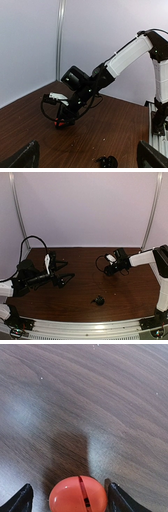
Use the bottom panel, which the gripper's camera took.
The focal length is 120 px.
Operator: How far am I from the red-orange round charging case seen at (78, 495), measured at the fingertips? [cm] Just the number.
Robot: 0.9
